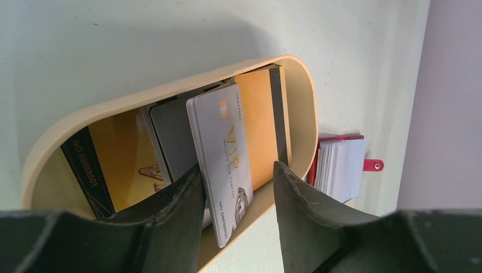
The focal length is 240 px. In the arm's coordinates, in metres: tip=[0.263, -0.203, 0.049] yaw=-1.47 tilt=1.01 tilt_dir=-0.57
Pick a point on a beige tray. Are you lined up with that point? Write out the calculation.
Beige tray: pixel (50, 189)
Where the gripper would land if it went straight down: (235, 165)
Offset right in the image ≈ -0.089 m
Offset up in the image ≈ -0.001 m
Image right, in the arm's axes = (cos(yaw), sin(yaw)) = (cos(-1.47), sin(-1.47)) = (0.101, -0.995)
Image up, in the arm's axes = (-sin(yaw), cos(yaw)) = (0.995, 0.101)
Move = offset right × image right + offset up × image up = -0.089 × (0.101, -0.995) + (-0.001) × (0.995, 0.101) = (-0.010, 0.088) m
Target = tip + move = (0.263, -0.203) + (-0.010, 0.088) = (0.253, -0.115) m
Distance to move = √((-0.010)² + 0.088²) = 0.089 m
Lined up (within 0.02 m)? 0.089 ≥ 0.02, so no
